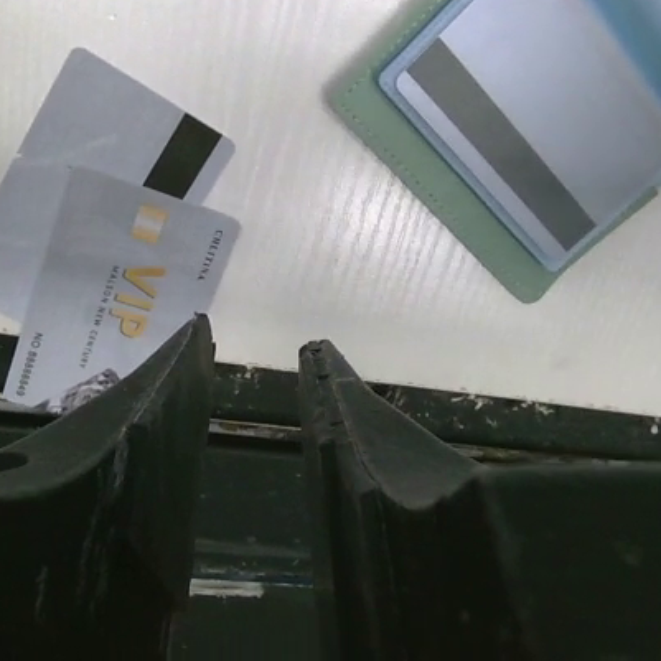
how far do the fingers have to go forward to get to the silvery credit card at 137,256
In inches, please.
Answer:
2.0 inches
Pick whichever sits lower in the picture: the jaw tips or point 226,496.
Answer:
point 226,496
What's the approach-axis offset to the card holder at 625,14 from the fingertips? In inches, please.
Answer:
3.7 inches
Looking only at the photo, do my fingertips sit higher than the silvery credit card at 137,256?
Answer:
no
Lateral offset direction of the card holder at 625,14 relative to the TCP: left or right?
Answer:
right
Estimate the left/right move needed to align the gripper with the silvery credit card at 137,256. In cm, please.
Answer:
left: 3.8 centimetres
